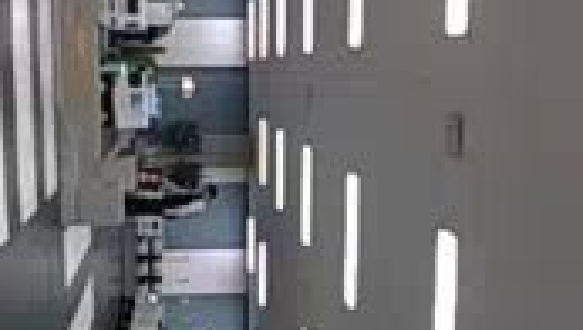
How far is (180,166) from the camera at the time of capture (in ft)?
39.226

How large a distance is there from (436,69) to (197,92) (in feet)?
25.311

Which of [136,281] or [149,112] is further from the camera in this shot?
[136,281]

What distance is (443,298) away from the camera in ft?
14.780

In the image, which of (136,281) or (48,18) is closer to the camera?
(48,18)

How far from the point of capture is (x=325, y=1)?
7851 mm

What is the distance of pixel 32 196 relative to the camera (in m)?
5.153

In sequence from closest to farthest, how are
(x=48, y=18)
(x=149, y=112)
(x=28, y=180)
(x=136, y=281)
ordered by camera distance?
1. (x=28, y=180)
2. (x=48, y=18)
3. (x=149, y=112)
4. (x=136, y=281)

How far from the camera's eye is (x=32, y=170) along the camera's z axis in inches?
202.87

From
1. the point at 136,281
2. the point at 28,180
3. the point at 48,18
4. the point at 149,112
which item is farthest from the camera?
the point at 136,281

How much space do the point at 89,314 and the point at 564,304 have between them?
616.0cm

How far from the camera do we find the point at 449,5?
14.481ft

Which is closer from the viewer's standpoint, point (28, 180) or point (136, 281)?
point (28, 180)

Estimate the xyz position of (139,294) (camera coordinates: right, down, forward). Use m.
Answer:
(-2.667, 2.268, 12.551)

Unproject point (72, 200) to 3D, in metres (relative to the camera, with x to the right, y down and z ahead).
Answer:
(-2.004, 0.324, 6.512)

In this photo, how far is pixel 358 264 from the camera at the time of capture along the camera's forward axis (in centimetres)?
656.3

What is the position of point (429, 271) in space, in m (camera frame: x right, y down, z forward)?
(0.875, 0.688, 4.800)

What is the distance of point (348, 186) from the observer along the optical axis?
6859 millimetres

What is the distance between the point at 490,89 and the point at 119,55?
6671 mm

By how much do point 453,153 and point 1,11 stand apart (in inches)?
111.75

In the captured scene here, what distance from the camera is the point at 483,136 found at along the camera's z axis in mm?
3947

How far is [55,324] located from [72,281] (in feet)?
2.922

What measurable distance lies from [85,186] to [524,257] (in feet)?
14.255
